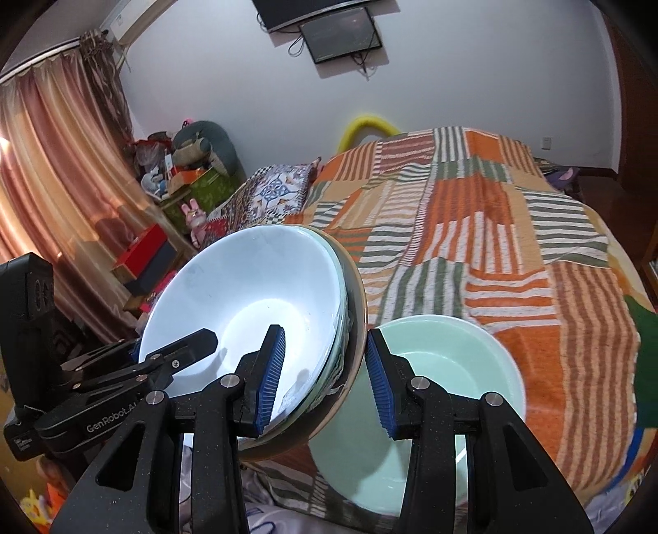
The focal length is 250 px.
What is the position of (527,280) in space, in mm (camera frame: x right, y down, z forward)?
(249, 9, 233)

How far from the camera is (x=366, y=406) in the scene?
21.0 centimetres

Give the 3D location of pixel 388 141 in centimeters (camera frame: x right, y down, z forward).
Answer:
(22.1, -43.5, 74.2)

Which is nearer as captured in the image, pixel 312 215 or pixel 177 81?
pixel 312 215

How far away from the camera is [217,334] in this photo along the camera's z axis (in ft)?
0.591

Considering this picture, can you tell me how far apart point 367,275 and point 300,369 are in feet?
0.846

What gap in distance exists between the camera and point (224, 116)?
1399 millimetres

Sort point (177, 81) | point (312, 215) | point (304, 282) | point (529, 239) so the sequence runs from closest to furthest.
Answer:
point (304, 282), point (529, 239), point (312, 215), point (177, 81)

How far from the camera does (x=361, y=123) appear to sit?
51.65 inches

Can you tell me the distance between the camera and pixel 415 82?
3.507 ft

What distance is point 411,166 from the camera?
0.588 metres

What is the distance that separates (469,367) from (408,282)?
0.133 meters

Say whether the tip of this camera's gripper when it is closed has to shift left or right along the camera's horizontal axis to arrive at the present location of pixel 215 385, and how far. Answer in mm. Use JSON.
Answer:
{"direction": "left", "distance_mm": 36}

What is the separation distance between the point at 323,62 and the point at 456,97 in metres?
0.795

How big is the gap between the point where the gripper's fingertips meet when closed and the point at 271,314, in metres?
0.060

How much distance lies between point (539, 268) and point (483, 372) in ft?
0.546

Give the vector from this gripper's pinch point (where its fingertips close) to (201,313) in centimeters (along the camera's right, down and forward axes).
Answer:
(-9.5, -0.5, 5.1)

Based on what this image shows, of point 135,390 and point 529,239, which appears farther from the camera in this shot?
point 529,239

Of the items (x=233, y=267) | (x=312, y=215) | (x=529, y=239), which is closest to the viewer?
(x=233, y=267)

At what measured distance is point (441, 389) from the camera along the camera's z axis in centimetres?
7.0

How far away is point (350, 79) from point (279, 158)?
2.370 feet

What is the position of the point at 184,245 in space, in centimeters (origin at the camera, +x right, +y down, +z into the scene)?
(-96.6, -19.6, 159.7)

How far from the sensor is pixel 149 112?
1364 mm

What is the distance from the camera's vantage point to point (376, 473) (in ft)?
0.516

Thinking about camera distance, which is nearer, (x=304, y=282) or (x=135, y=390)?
(x=135, y=390)

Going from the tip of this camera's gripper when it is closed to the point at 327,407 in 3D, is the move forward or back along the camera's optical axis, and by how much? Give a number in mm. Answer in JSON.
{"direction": "back", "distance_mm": 31}

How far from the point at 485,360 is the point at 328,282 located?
0.171 meters
